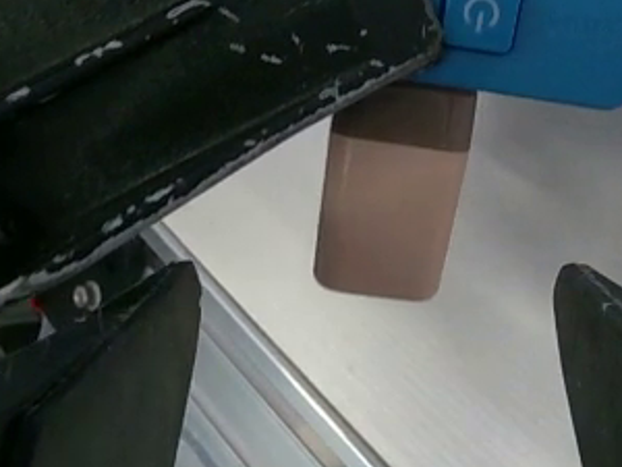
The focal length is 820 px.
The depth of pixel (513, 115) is 23.6 centimetres.
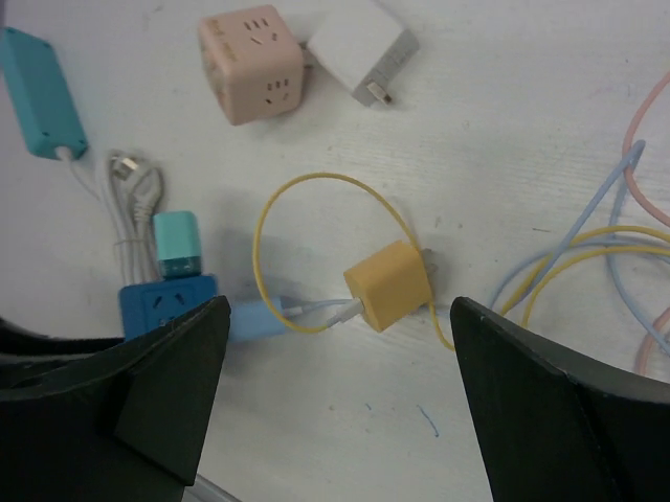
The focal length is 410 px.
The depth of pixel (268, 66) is 27.2 centimetres.
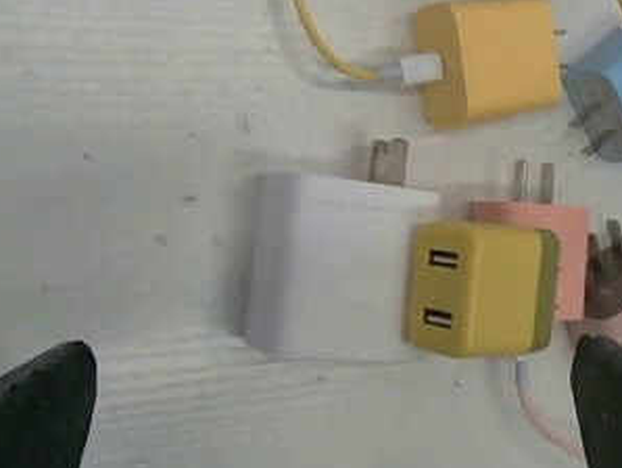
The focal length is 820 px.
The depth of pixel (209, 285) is 26.2 centimetres.
